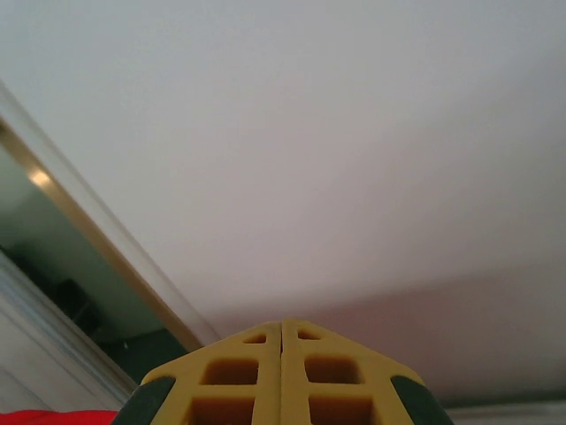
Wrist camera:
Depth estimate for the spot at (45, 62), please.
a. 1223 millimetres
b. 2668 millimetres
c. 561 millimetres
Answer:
c
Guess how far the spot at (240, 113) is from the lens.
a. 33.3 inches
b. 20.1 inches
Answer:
b
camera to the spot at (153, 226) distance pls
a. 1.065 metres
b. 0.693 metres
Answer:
b
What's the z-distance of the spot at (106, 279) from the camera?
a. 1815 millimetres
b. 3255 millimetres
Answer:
b
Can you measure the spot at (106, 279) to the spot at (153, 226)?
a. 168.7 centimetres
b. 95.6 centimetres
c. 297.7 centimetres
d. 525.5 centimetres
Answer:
c
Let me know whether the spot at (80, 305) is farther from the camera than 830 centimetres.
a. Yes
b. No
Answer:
b
